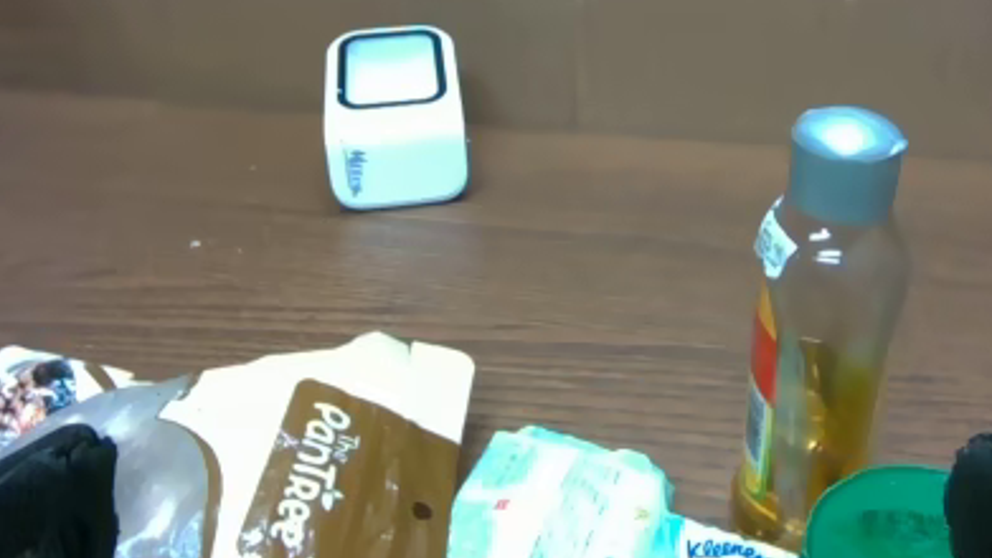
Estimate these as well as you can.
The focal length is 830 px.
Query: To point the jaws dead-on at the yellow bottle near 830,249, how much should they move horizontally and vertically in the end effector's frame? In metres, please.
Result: right: 0.079, down: 0.049
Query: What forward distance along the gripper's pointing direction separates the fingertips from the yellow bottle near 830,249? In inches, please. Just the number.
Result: 5.4
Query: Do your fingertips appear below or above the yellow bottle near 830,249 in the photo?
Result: below
